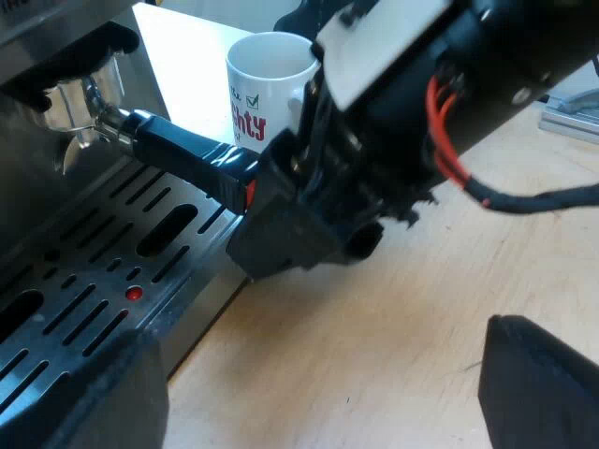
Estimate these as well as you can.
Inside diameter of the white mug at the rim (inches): 3.0 inches
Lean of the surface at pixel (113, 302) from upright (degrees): 88°
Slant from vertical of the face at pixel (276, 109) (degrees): 1°
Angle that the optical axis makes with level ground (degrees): 45°
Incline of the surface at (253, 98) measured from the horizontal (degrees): 88°
